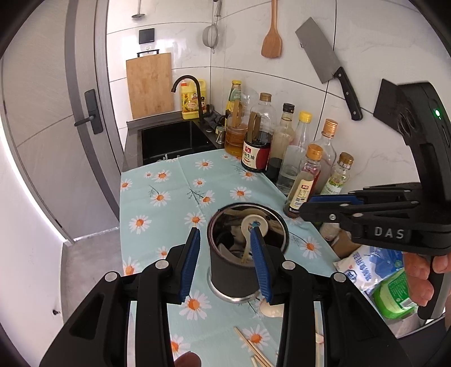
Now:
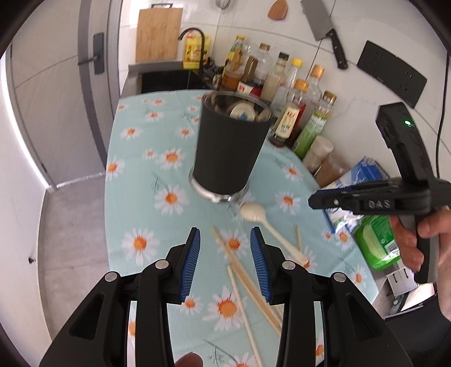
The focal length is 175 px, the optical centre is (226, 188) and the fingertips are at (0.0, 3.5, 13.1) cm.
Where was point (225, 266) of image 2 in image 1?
[249, 358]
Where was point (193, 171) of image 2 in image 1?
[210, 273]
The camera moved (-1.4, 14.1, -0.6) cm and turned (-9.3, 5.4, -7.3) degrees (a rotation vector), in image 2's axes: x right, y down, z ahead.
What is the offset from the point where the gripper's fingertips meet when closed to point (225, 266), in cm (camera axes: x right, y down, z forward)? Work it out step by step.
Same point in image 1: (249, 358)
Lens distortion: too large to triangulate
Estimated depth: about 24.3 cm
Right of the camera: about -0.2 cm
Down from the camera: about 11.7 cm
Offset = (right, down, depth) - fingertips = (-0.2, 11.7, 24.3) - (0.0, 3.5, 13.1) = (-0.2, 8.2, 11.2) cm
Is that point where the fingertips would close? no
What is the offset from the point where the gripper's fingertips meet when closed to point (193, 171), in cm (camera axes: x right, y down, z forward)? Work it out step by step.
Same point in image 1: (210, 273)
Lens distortion: too large to triangulate
Estimated depth: about 31.7 cm
Right of the camera: about -6.1 cm
Down from the camera: about -3.2 cm
Offset = (right, down, depth) - fingertips = (-6.1, -3.2, 31.7) - (0.0, 3.5, 13.1) = (-6.1, -6.7, 18.6) cm
Is that point where the fingertips would close? no
